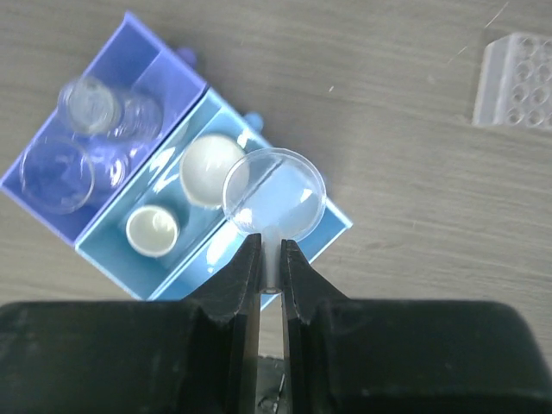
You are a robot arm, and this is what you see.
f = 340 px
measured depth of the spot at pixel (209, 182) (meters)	0.306
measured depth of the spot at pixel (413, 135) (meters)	0.330
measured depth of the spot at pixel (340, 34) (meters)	0.310
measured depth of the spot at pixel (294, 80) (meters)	0.317
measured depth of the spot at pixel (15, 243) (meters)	0.342
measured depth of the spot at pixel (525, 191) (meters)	0.344
